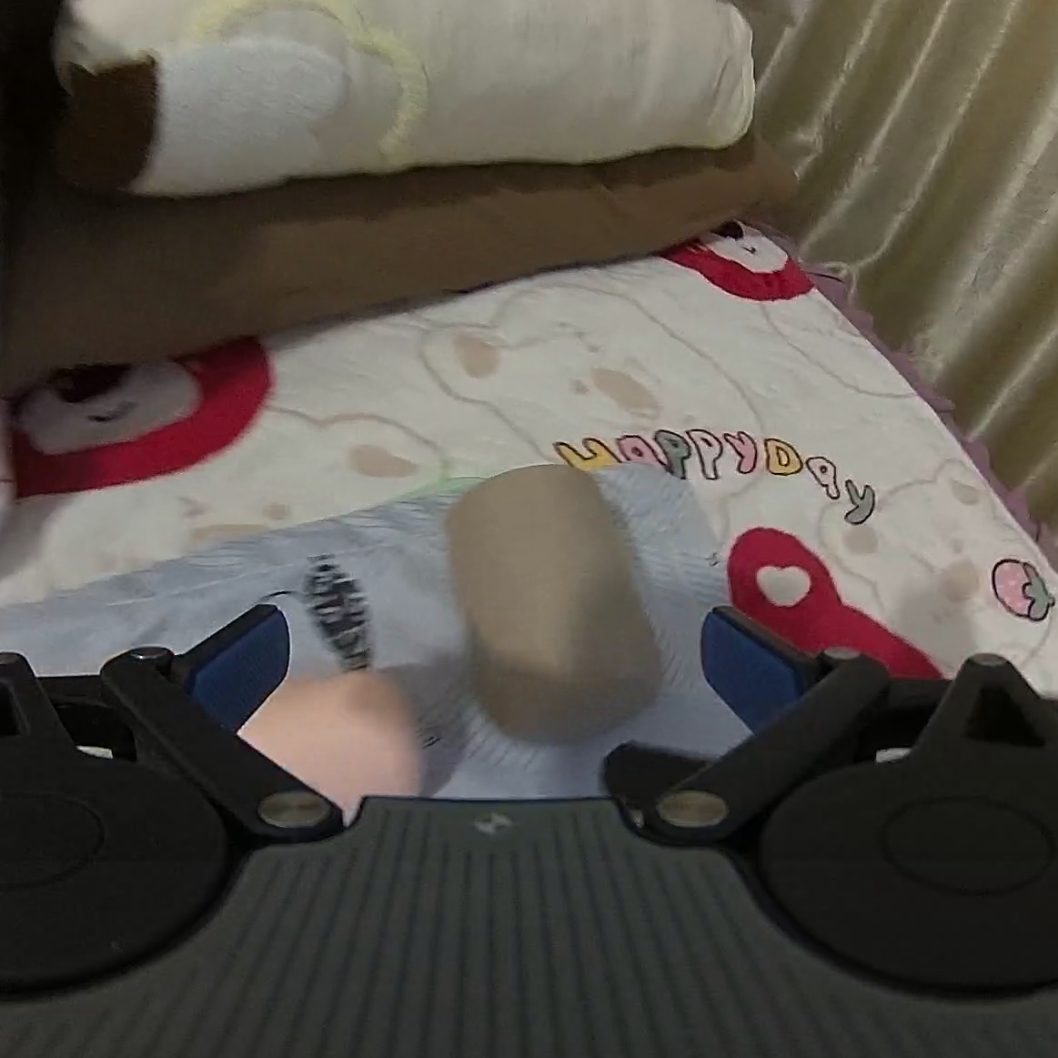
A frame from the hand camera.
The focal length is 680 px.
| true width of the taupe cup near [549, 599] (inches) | 2.8 |
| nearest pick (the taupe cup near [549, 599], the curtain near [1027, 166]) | taupe cup |
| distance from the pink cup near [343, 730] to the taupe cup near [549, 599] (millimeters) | 93 |
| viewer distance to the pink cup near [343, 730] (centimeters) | 21.6 |
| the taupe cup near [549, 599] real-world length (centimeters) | 11.7 |
